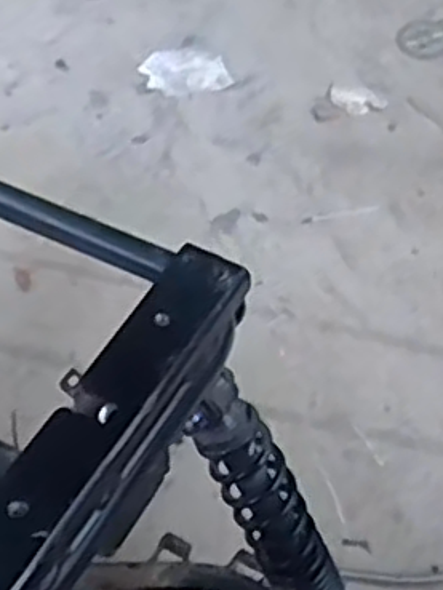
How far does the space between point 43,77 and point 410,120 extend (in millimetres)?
543

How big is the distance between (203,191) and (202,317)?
3.127 ft

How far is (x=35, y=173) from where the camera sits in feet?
4.685

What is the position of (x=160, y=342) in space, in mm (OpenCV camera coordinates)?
(-27, 22, 413)

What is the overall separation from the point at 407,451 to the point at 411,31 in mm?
738

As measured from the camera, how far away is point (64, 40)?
57.00 inches

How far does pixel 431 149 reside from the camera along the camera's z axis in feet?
4.341

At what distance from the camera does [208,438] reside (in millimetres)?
538

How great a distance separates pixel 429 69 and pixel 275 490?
95.0 centimetres

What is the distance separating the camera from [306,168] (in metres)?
1.297

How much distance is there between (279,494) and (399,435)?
490 mm

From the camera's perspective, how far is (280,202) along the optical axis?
128.3 cm

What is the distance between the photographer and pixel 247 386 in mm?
1189

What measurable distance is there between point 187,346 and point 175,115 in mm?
1017

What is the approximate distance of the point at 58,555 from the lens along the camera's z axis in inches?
14.00

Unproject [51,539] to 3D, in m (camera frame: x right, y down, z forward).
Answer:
(-0.066, 0.095, 0.354)

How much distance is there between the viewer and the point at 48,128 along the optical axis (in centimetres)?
142.2

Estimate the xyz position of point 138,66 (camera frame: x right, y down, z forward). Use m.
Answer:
(-0.119, -0.334, 1.435)
